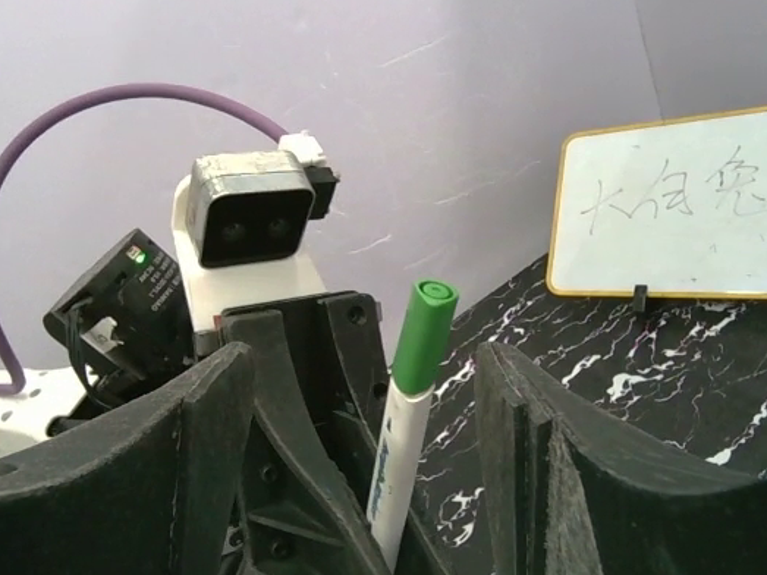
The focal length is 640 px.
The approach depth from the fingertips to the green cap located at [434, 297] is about 0.7 inches.
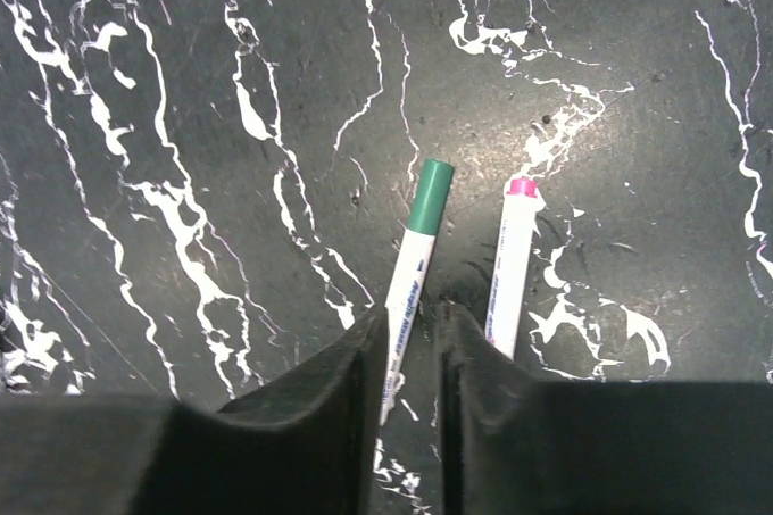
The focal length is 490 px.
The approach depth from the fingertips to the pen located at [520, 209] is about 2.3 inches.
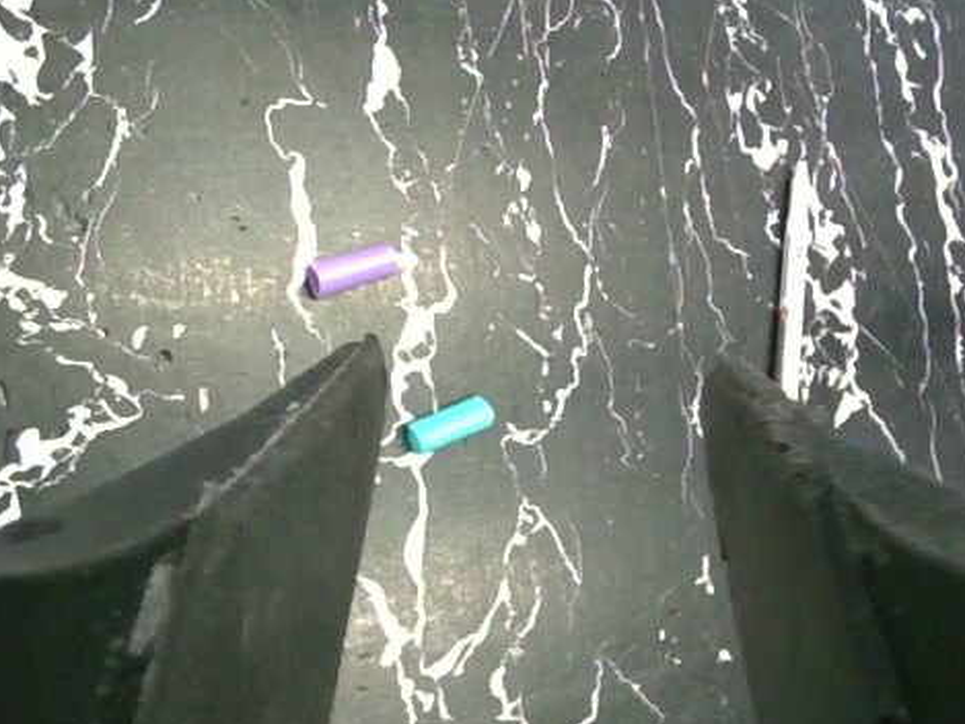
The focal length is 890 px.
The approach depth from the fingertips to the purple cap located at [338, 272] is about 4.4 inches.
